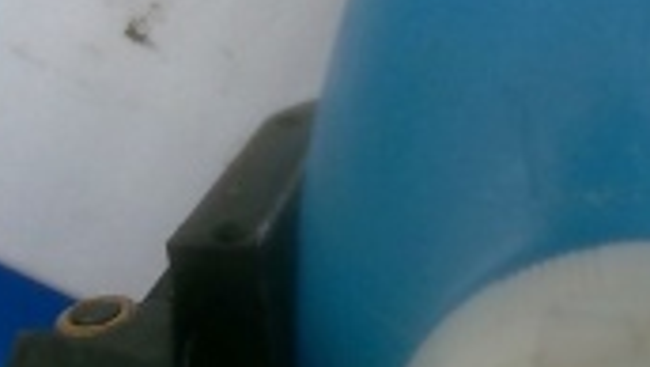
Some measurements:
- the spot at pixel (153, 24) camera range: 9.2 inches.
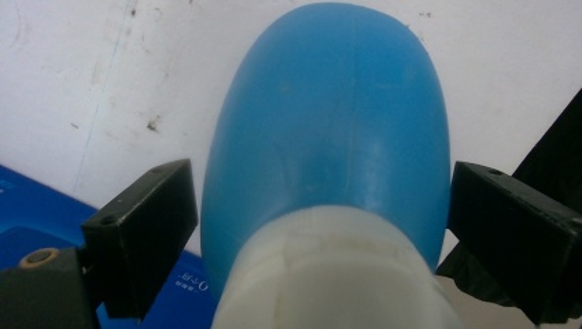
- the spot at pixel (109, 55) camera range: 8.0 inches.
